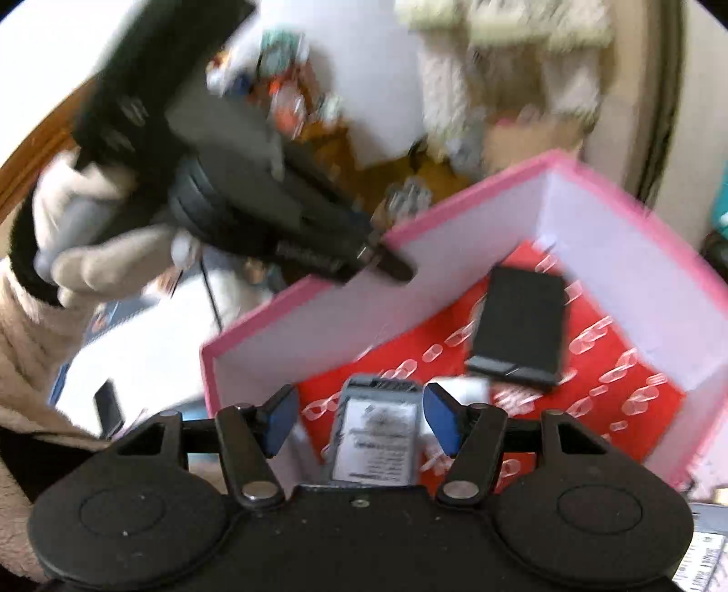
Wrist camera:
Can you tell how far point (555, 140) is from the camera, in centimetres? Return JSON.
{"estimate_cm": 77.5}

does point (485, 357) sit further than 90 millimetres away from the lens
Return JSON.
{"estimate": true}

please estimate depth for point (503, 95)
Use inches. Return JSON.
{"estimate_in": 39.9}

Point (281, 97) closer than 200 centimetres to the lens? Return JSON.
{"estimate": true}

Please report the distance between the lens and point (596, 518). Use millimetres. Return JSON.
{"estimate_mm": 41}

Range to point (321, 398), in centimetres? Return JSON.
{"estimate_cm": 24.9}

